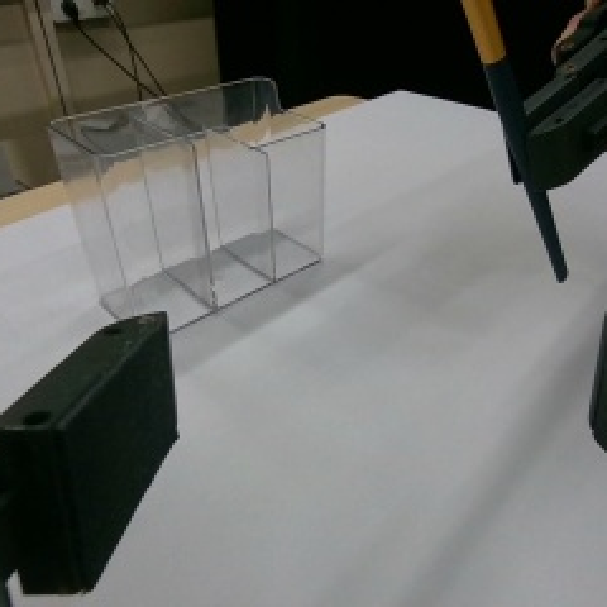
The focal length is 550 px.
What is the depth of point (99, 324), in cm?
29.4
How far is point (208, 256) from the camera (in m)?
0.278
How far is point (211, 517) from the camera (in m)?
0.203
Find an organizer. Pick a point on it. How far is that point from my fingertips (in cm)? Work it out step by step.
Where the fingertips would meet: at (388, 340), depth ≈ 11.4 cm
Organizer: at (190, 168), depth ≈ 25.1 cm
Ahead = object depth - fingertip depth = 25.1 - 11.4 = 13.7 cm
Right of the fingertips ≈ -7.8 cm
Down from the fingertips ≈ -7.0 cm
Straight-line distance = √(ahead² + right² + down²) = √(13.7² + (-7.8)² + (-7.0)²) = 17.2 cm
